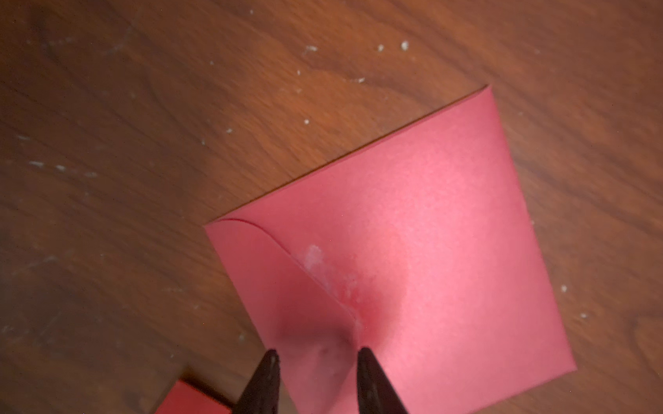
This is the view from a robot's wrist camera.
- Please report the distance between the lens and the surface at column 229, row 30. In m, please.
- 0.086 m
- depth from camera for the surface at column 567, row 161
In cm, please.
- 9.9 cm
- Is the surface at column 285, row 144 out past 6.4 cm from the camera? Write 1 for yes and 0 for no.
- 1
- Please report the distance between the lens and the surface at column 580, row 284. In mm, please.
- 107 mm
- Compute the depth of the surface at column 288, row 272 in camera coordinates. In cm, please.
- 9.9 cm
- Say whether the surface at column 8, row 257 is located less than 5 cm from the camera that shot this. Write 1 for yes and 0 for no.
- 0
